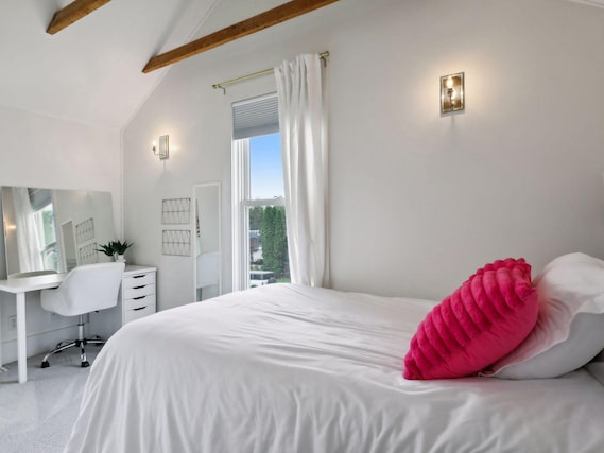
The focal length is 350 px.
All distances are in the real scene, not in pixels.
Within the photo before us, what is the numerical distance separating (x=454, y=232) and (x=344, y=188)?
807mm

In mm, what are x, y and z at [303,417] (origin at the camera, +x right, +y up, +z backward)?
(2, -554, -1017)

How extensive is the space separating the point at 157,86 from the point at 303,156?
2107mm

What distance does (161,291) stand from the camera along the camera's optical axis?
3.63m

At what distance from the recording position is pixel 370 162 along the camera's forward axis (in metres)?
2.47

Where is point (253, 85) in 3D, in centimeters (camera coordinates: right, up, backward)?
(-43, 123, -304)

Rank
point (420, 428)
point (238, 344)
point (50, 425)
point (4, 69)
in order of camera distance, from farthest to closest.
point (4, 69)
point (50, 425)
point (238, 344)
point (420, 428)

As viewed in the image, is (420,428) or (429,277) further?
(429,277)

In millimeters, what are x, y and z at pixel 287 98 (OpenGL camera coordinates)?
(-118, 995, -2714)

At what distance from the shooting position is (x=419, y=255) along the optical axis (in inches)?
90.6

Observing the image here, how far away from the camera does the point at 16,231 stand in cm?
305

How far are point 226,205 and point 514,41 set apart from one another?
238cm

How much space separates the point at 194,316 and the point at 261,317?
316 mm

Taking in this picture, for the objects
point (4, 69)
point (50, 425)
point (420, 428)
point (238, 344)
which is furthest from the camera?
point (4, 69)

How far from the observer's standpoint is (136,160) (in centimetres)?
385

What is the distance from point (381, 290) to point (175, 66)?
118 inches

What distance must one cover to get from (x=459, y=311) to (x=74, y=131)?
396cm

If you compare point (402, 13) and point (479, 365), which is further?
point (402, 13)

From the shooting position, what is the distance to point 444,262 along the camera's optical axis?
222cm

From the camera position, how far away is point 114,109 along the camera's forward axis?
12.1ft

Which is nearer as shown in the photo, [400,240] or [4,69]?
[400,240]

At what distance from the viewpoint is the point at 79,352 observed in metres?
3.31

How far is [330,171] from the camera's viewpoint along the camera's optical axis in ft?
8.66
